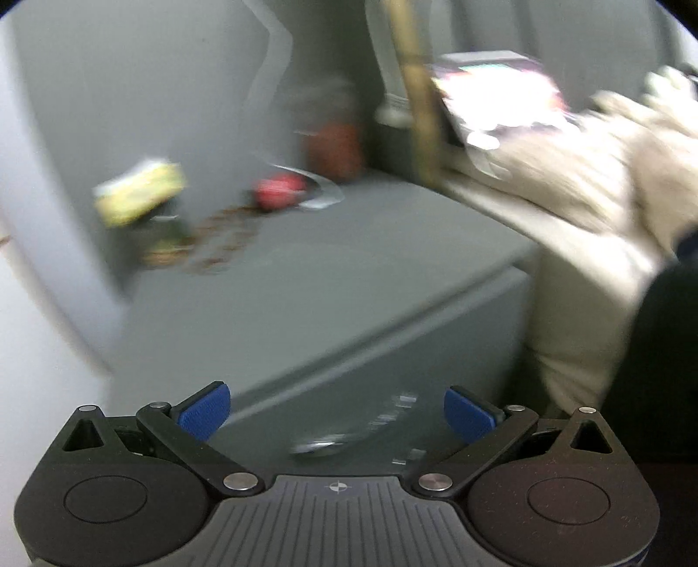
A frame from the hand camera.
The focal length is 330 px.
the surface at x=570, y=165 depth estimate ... 0.297 meters
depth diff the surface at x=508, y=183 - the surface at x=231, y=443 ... 0.100 meters
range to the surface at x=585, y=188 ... 0.286 meters
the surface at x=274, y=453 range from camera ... 0.287 meters
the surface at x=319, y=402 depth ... 0.274 meters
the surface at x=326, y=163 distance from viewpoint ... 0.509 meters
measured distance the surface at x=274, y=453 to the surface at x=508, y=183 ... 0.416 meters
